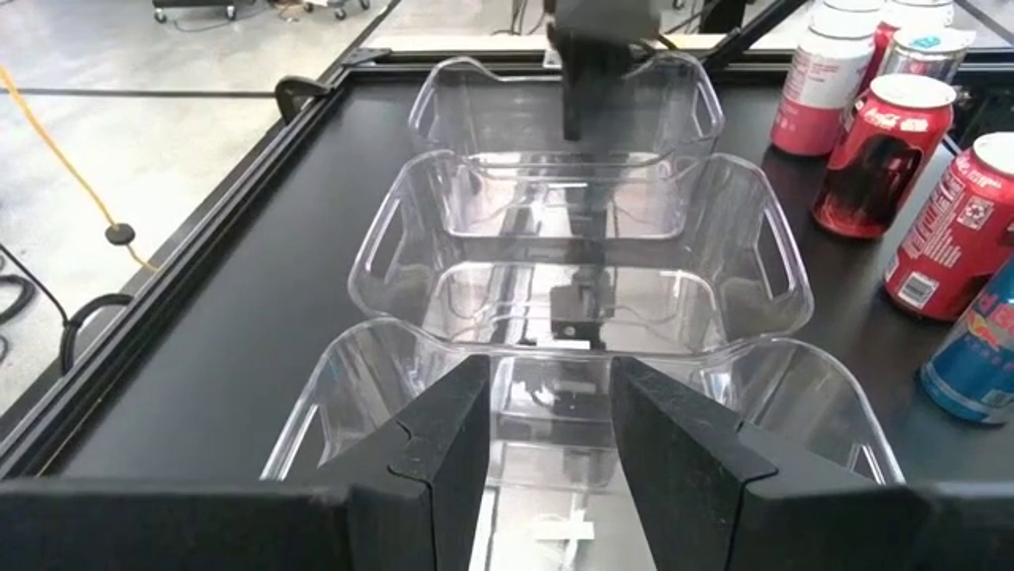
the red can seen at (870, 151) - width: 58 mm
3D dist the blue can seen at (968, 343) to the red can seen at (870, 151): 165 mm
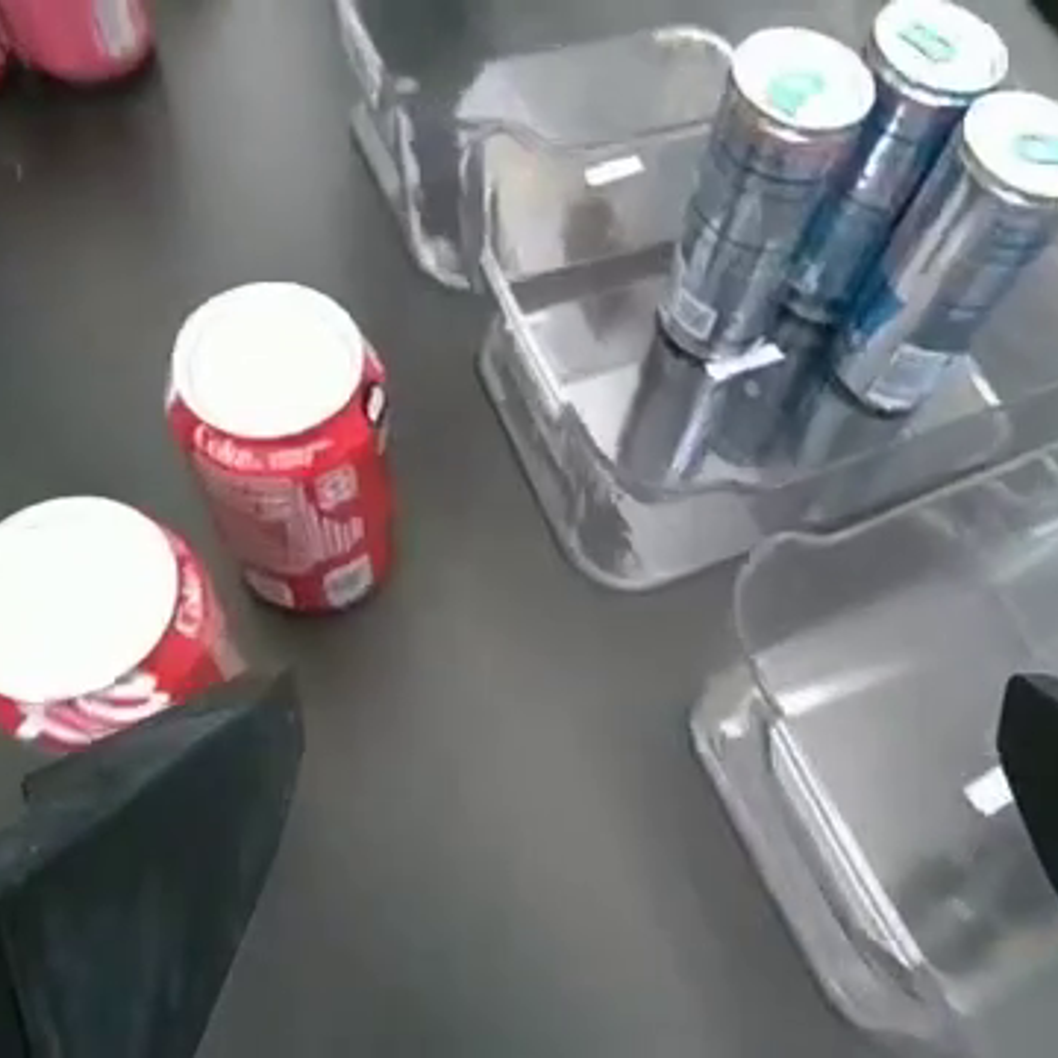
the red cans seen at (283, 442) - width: 58 mm
